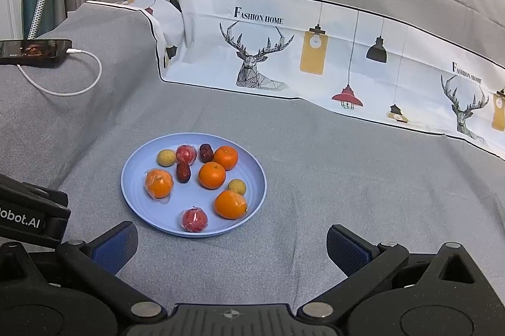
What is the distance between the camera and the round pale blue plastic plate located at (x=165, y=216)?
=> 35.9 centimetres
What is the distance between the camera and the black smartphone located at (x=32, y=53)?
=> 33.4 centimetres
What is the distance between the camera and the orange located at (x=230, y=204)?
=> 35.9 centimetres
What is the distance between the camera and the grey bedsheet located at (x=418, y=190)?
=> 44.7 centimetres
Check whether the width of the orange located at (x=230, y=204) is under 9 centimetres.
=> yes
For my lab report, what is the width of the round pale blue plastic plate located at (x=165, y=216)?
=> 19.7 centimetres
